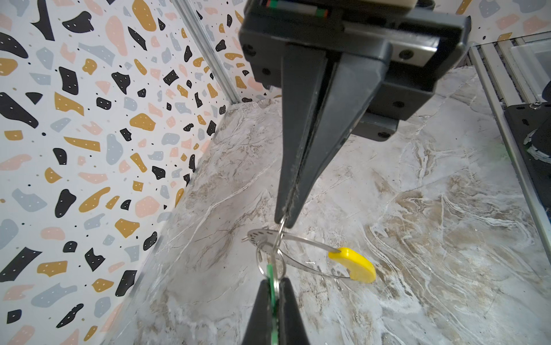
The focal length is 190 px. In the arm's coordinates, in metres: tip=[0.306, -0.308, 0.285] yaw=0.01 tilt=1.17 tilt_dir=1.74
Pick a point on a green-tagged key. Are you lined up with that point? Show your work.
Green-tagged key: at (270, 277)
Spot straight below the gripper: (332, 330)
Gap right in the picture ≈ 0.003 m
Gap up in the picture ≈ 0.004 m
Picture right, in the arm's axes = (cos(yaw), sin(yaw)) = (cos(0.01), sin(0.01)) = (1.000, 0.010)
Picture up, in the arm's axes = (-sin(yaw), cos(yaw)) = (-0.010, 1.000)
Move = gap right * picture right + gap up * picture up = 0.003 * (1.000, 0.010) + 0.004 * (-0.010, 1.000) = (0.003, 0.004) m
Target = tip + move = (0.306, -0.308) + (0.003, 0.004) = (0.309, -0.304) m
Distance to move = sqrt(0.003^2 + 0.004^2) = 0.005 m
Lined up (within 0.02 m)? 0.005 < 0.02, so yes
